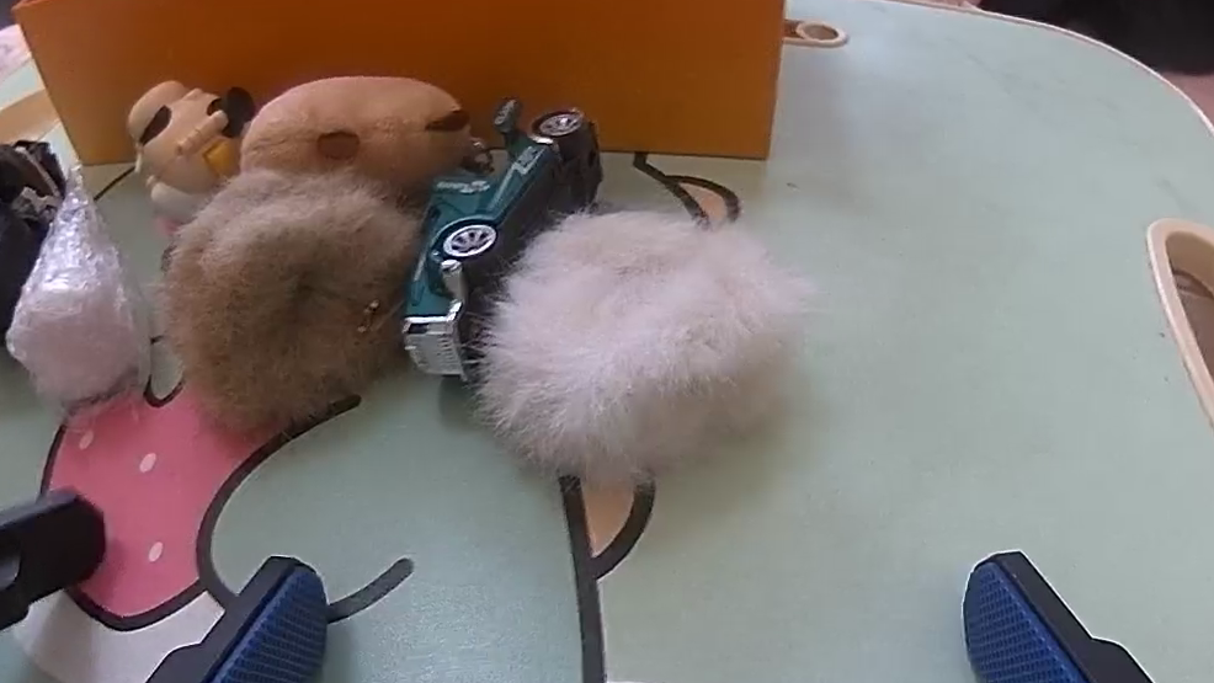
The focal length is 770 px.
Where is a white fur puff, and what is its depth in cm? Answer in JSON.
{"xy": [642, 339], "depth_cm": 12.2}
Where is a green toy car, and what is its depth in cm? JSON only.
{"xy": [546, 172], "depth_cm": 15.4}
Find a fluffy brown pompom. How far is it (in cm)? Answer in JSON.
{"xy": [286, 278], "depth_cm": 13.2}
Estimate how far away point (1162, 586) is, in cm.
11.2
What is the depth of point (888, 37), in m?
0.26
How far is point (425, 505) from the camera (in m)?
0.13
